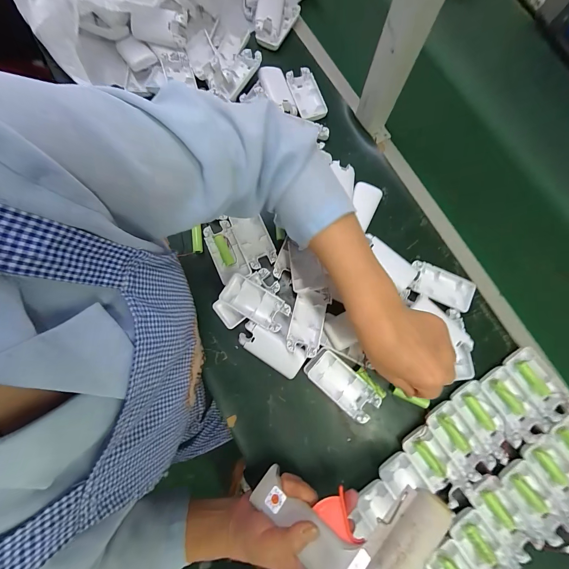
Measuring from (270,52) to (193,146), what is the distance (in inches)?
16.31

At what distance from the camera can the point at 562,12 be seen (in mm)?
503

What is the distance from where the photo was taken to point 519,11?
0.532 meters

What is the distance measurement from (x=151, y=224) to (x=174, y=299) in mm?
86

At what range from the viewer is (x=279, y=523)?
298mm

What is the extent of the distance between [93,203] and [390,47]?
0.380 meters

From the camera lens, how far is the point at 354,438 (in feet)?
1.225

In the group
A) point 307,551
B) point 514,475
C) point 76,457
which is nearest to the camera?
point 76,457

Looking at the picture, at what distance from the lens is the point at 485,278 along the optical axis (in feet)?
1.373

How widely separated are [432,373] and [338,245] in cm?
14.9

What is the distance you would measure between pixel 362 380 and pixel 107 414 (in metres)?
0.285

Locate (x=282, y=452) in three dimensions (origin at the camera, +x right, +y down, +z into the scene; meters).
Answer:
(-0.002, 0.227, 0.368)

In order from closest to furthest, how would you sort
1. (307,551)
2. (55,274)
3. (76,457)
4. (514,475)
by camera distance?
1. (55,274)
2. (76,457)
3. (307,551)
4. (514,475)

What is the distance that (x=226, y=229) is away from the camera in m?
0.414

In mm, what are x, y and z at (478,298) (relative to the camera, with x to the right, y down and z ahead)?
(285, 21, 403)

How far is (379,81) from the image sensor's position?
1.257 feet

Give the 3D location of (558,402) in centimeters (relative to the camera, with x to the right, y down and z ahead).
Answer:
(37.0, 15.9, 36.7)

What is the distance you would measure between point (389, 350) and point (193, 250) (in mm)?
299

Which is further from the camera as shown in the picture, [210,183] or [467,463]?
[467,463]

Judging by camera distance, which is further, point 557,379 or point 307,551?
point 557,379

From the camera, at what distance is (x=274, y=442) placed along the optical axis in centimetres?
37.0

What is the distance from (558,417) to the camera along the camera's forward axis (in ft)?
1.192

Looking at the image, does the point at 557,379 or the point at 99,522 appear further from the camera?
the point at 557,379
